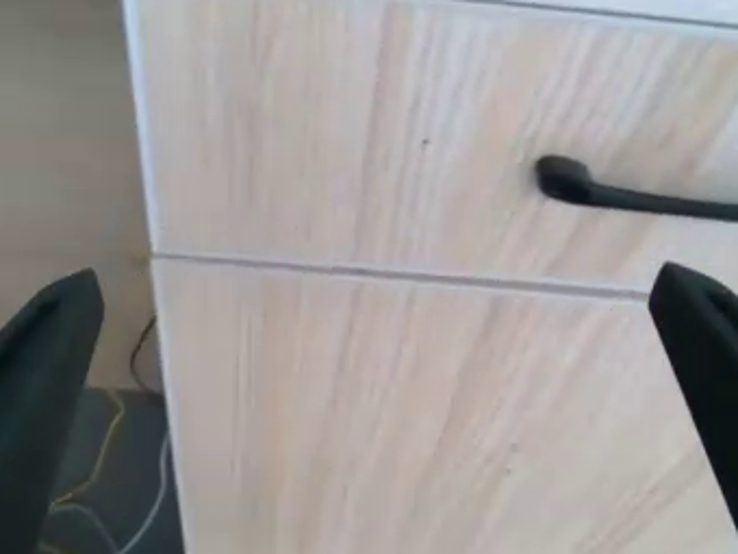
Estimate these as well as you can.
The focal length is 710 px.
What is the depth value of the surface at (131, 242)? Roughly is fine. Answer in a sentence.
The camera sees the surface at (131, 242) at a depth of 0.89 m.

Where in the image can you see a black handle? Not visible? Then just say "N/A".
(691, 205)

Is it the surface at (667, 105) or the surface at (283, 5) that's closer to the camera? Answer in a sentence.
In the depth comparison of the surface at (667, 105) and the surface at (283, 5), the closer one is the surface at (283, 5).

